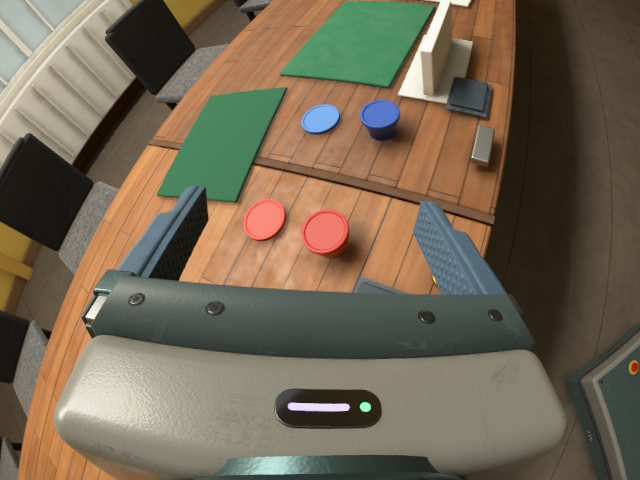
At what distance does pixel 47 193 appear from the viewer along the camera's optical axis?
117.5cm

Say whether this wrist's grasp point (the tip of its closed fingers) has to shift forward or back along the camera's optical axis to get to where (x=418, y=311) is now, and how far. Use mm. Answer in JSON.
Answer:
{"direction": "back", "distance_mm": 88}

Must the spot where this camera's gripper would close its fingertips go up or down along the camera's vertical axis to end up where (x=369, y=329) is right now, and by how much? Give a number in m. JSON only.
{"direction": "down", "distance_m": 0.036}

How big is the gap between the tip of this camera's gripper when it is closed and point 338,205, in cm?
43.8

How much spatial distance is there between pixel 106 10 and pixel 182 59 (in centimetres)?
139.6

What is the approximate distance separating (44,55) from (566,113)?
12.200 feet

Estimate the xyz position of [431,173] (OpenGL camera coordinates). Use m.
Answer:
(0.210, 0.125, -0.568)

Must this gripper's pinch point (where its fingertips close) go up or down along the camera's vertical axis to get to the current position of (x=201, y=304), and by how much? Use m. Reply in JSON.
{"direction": "down", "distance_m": 0.031}

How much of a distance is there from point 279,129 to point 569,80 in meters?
1.936

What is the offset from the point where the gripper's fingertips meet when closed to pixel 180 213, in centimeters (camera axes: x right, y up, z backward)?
(-5.7, -0.4, 3.4)

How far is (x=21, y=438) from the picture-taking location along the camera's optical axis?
149.8 centimetres

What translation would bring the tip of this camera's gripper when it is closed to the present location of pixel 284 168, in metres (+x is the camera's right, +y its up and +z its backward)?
(-0.072, 0.137, -0.506)

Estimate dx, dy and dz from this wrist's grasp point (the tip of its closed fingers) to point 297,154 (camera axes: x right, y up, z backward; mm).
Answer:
(-46, 170, -515)

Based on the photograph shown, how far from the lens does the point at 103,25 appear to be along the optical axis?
1.907 m

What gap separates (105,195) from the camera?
1340mm

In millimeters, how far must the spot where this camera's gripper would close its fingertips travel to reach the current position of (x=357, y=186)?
451

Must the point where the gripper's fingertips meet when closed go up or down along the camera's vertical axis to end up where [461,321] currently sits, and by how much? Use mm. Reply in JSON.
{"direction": "down", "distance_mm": 36}

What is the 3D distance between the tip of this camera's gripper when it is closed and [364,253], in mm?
391

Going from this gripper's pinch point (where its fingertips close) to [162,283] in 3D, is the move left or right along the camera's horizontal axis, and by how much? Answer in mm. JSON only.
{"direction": "left", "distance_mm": 37}

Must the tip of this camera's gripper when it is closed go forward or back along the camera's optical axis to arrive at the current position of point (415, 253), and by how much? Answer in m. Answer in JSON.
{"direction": "forward", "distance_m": 0.355}
